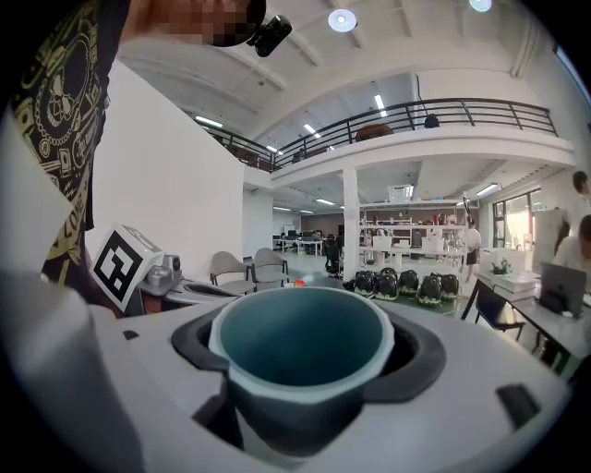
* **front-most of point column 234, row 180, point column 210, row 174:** Point column 210, row 174.
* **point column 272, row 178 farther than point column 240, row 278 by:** 2.2 meters.
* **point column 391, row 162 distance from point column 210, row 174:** 2.9 meters.
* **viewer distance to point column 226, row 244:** 1.7 meters.
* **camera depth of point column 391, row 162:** 2.1 meters.
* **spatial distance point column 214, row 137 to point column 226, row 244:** 3.6 meters.
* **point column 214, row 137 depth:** 3.2 meters.
